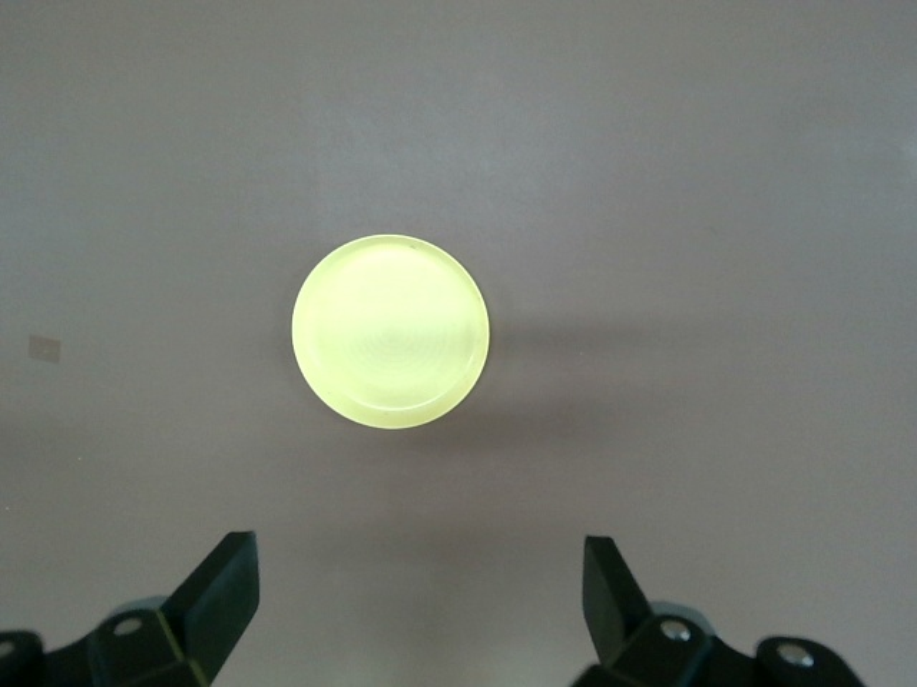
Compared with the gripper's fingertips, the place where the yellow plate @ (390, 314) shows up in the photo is higher.
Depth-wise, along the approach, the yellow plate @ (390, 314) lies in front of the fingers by 38.2 centimeters.
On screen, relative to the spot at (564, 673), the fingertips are higher.
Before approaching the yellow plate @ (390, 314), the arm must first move 5.5 centimeters to the left and 4.6 centimeters up.
